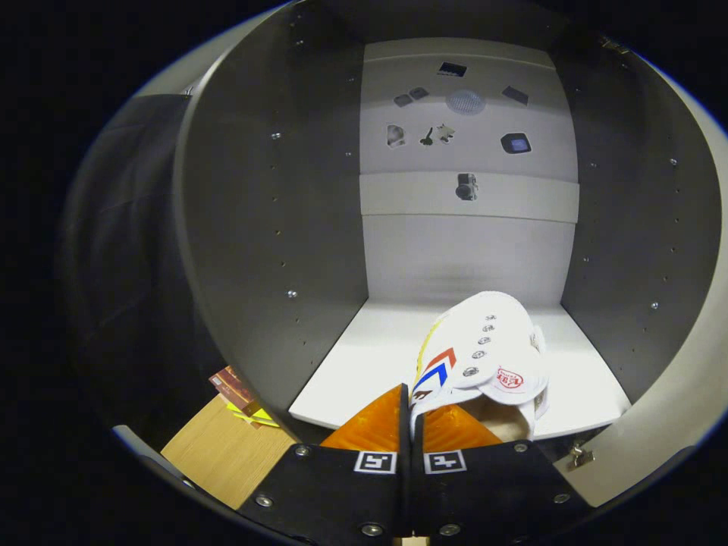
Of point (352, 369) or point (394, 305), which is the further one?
point (394, 305)

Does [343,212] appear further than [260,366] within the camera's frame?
Yes

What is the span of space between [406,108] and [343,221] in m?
0.221

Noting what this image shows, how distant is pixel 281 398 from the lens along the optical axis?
186 mm

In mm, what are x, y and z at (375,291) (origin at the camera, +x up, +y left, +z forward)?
(-34, -18, 394)

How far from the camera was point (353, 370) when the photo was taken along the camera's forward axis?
0.765 feet

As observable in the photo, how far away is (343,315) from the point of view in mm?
313

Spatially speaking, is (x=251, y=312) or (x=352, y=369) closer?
(x=251, y=312)

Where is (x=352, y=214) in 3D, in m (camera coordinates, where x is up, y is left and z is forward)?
(0.090, 0.018, 0.327)

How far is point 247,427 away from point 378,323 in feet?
1.420

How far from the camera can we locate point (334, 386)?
0.694 ft

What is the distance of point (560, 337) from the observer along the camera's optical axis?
22.2 cm

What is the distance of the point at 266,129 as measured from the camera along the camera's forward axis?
0.156 m

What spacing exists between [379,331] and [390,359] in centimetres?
5.7

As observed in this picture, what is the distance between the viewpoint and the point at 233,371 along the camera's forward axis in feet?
0.490

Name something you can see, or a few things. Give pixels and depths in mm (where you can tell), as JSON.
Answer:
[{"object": "white shoe", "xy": [486, 356]}, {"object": "pale back panel", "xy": [466, 258], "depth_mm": 330}]

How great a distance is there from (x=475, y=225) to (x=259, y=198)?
27.0cm

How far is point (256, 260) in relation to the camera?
0.569 feet
